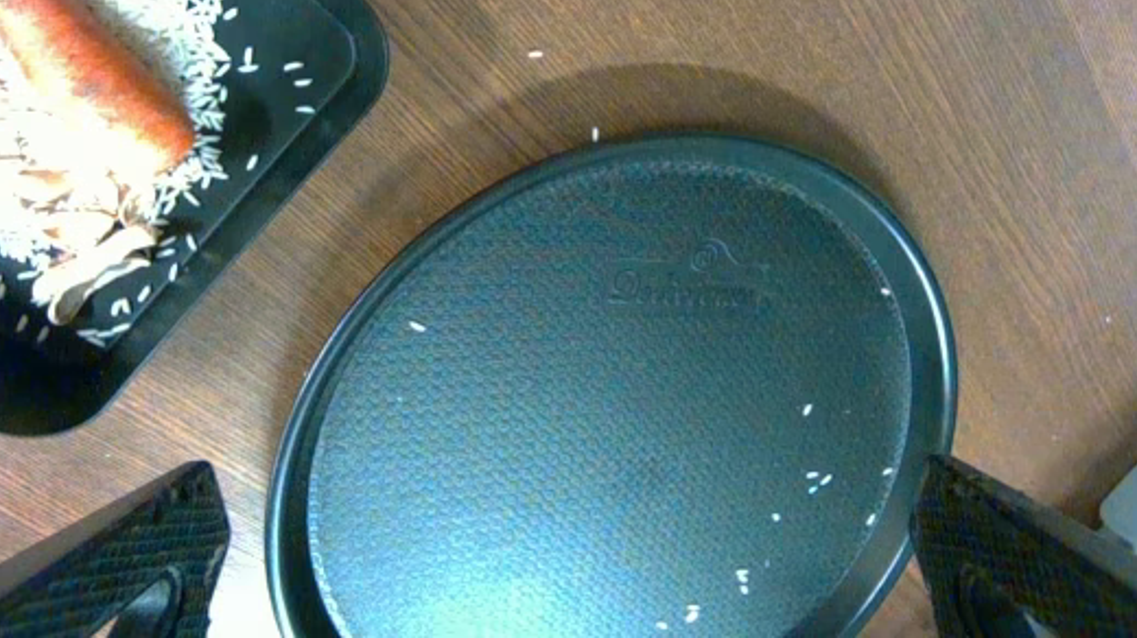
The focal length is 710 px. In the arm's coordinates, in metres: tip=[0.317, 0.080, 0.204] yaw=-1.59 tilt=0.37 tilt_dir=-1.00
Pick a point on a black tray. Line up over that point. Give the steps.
Black tray: pixel (27, 387)
Where the gripper would land: (411, 202)
Gap right in the image ≈ -0.143 m
Gap up in the image ≈ -0.062 m
Image right, in the arm's axes = (cos(yaw), sin(yaw)) = (cos(-1.59), sin(-1.59)) = (-0.019, -1.000)
Image up, in the arm's axes = (-sin(yaw), cos(yaw)) = (1.000, -0.019)
Move = gap right * image right + gap up * image up = -0.143 * (-0.019, -1.000) + (-0.062) * (1.000, -0.019) = (-0.059, 0.144) m
Goal = tip + move = (0.317, 0.080) + (-0.059, 0.144) = (0.258, 0.224) m
Length of the move = sqrt((-0.059)^2 + 0.144^2) = 0.156 m
Lined up before moving (within 0.02 m)? 0.156 >= 0.02, so no
